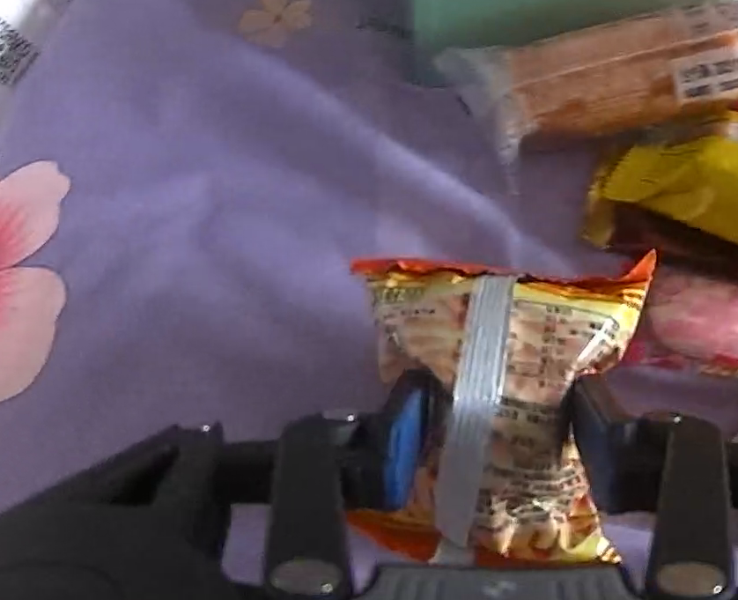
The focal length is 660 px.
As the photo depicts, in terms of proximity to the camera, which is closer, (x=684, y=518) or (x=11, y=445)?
(x=684, y=518)

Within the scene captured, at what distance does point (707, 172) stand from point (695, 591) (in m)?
0.175

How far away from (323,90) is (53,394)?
6.62 inches

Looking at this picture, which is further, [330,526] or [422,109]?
[422,109]

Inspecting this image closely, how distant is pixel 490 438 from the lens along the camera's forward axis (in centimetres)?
13.5

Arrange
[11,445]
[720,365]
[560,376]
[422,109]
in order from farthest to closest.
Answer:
[422,109] > [11,445] > [720,365] > [560,376]

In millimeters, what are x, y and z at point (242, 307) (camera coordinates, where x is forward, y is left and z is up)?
(232, 46, -3)

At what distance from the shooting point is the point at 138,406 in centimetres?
22.0

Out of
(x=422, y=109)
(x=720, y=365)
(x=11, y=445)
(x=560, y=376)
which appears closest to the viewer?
(x=560, y=376)

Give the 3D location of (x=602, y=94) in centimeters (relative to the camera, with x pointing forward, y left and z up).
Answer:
(20.9, -8.0, 7.1)

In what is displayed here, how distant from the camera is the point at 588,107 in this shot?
213mm

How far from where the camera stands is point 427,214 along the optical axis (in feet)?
0.781

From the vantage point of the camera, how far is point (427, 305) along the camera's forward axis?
152 millimetres

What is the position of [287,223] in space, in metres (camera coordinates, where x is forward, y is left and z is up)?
(0.246, 0.031, 0.028)

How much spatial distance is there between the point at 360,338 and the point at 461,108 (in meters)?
0.109

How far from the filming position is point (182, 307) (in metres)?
0.236

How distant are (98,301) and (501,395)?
173mm

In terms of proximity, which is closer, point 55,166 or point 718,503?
point 718,503

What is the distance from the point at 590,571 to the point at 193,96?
0.274 metres

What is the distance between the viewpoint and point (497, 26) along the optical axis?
9.36 inches

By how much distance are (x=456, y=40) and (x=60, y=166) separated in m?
0.190

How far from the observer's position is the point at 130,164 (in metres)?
0.273

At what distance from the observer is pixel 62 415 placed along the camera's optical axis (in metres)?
0.223
